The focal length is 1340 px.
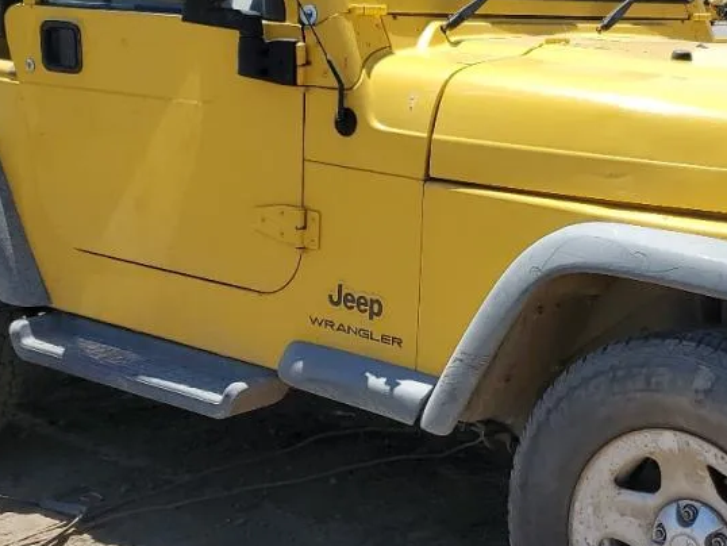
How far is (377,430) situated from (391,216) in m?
1.73

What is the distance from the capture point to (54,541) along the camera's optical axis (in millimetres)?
4126

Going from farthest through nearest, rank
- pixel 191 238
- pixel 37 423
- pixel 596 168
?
pixel 37 423
pixel 191 238
pixel 596 168

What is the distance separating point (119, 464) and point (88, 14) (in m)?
1.59

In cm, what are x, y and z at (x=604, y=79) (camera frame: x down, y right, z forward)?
(-46, 57, 316)

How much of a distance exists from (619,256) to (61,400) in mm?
3174

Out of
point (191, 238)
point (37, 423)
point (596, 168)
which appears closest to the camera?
point (596, 168)

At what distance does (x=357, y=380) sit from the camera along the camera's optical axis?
3421mm

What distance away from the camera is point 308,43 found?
135 inches

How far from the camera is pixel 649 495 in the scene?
287 cm

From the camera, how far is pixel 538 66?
328cm

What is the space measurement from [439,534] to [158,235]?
124 cm

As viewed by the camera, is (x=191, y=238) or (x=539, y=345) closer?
(x=539, y=345)

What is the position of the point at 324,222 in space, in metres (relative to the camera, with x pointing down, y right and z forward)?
(-0.13, -0.10, 3.48)

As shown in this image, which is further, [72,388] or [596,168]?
[72,388]

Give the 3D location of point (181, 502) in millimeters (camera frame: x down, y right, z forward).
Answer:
(737, -580, 4379)

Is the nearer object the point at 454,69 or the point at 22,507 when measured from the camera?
the point at 454,69

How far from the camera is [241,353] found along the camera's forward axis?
3798 millimetres

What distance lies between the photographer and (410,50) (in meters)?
3.46

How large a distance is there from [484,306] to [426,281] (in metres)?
0.28

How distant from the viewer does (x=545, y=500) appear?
3.02 meters

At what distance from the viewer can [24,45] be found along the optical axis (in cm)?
424

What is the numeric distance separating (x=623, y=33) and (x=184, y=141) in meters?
1.35
